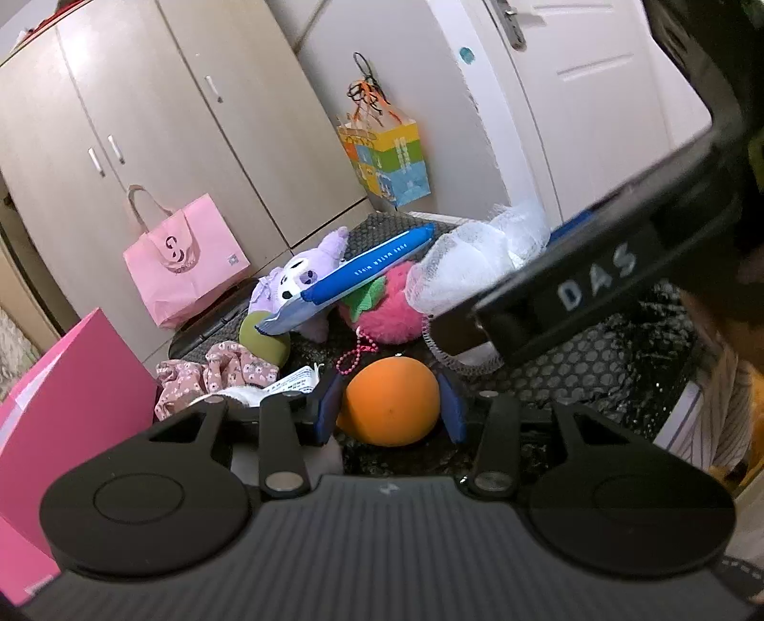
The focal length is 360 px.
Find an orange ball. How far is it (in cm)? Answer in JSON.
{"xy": [391, 406], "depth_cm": 13.0}
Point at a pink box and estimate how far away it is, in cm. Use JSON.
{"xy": [89, 395], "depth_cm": 18.8}
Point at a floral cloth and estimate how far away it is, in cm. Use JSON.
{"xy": [232, 365], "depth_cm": 21.6}
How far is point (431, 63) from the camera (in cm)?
62.5
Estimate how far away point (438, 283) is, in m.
0.16
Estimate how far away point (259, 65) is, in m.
0.93
